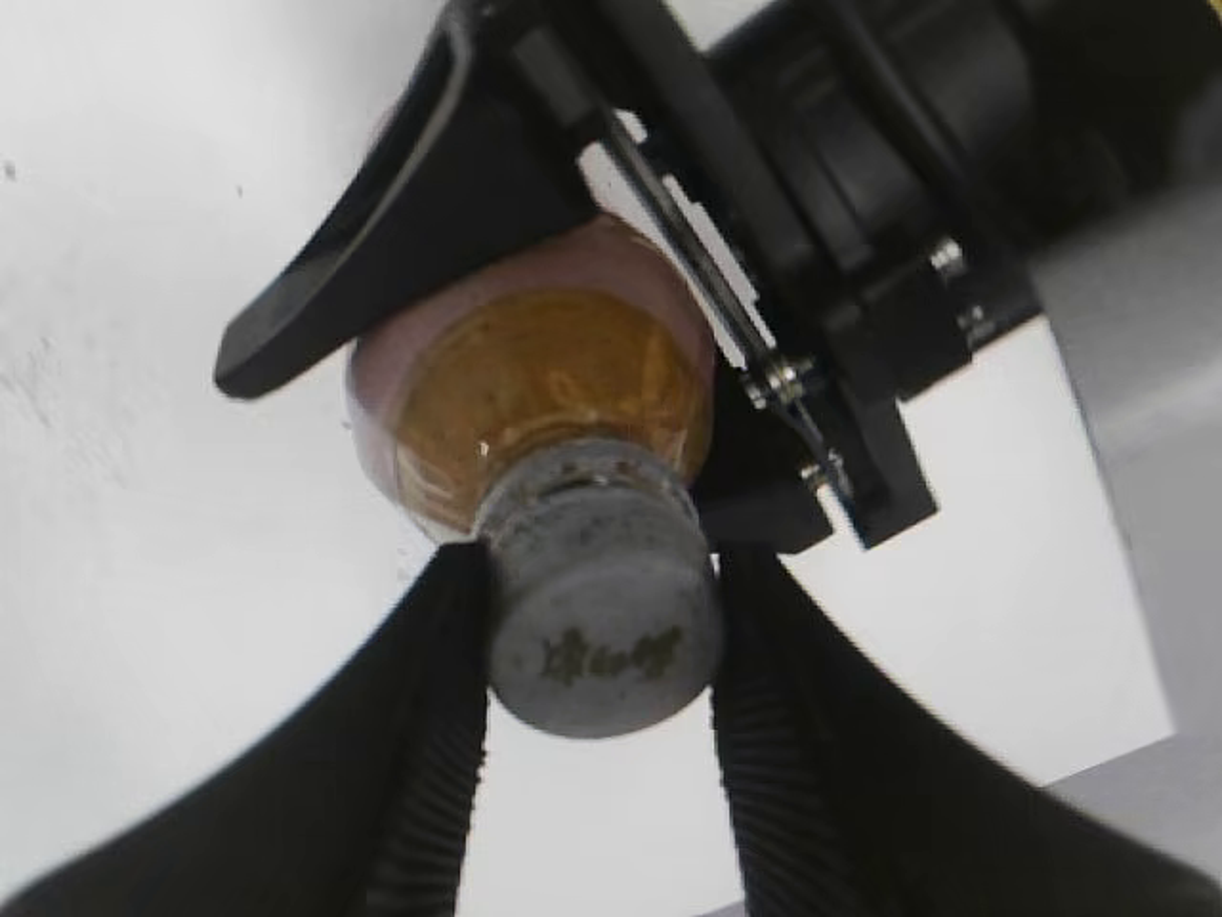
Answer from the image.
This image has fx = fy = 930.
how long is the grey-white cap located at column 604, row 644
0.03 metres
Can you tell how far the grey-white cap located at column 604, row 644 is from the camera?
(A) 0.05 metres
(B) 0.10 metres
B
